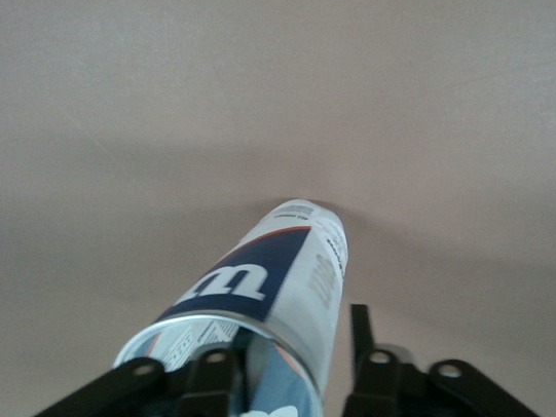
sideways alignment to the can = 13 mm to the left
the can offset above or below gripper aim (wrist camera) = 23 mm up
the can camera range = 163 mm
